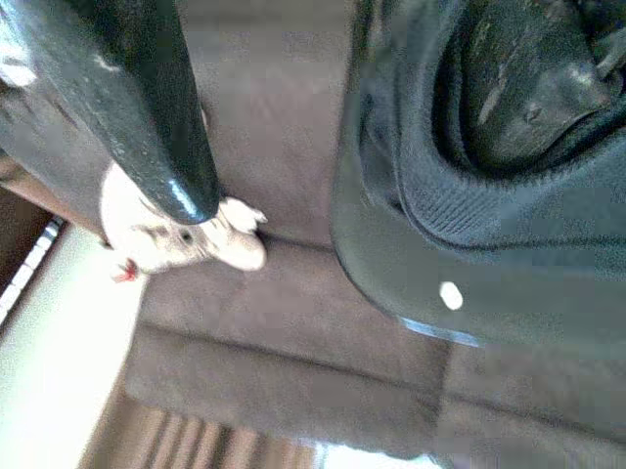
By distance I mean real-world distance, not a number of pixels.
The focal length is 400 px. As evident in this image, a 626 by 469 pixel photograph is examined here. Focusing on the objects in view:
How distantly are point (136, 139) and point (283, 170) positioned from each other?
22.07 inches

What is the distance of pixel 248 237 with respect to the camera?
2.513 ft

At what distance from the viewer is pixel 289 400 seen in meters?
0.764

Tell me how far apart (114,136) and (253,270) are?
0.744 metres

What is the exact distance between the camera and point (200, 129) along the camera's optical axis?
8.2cm

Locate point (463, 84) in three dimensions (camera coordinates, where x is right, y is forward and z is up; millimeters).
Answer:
(28, 72, 27)

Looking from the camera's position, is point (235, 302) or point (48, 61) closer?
point (48, 61)

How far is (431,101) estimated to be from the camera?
7.2cm

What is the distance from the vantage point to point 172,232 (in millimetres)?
696

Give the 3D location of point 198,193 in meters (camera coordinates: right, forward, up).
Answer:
(-0.026, 0.092, 0.008)

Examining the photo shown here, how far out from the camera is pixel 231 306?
800mm

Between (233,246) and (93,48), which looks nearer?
(93,48)

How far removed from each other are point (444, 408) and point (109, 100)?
0.847 meters

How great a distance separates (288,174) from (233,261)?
0.240 m

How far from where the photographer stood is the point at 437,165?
7.5cm

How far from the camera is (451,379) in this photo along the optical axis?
76.0 cm
